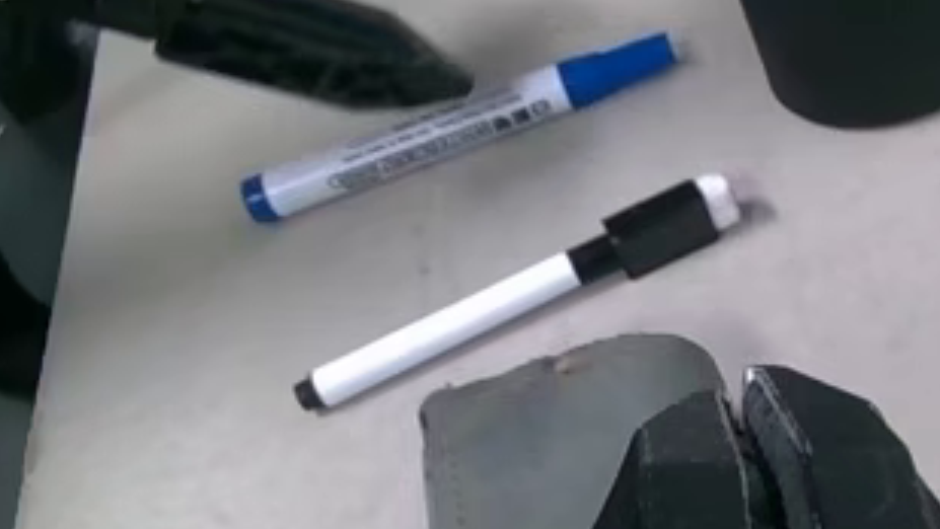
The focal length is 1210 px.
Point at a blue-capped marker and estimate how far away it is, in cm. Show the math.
Location: (570, 83)
Edges: (249, 204), (674, 48)
Apparent size = √((674 − 249)² + (204 − 48)²) = 453 px
Real size ≈ 12.6 cm
Distance = focal length × real size / apparent size = 1210 × 12.6 / 453 = 33.7 cm
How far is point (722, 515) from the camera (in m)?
0.074
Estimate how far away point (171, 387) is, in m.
0.310
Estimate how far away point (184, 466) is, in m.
0.288
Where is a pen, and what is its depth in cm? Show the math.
Location: (685, 217)
Edges: (298, 400), (736, 194)
Apparent size = √((736 − 298)² + (400 − 194)²) = 484 px
Real size ≈ 11.1 cm
Distance = focal length × real size / apparent size = 1210 × 11.1 / 484 = 27.8 cm
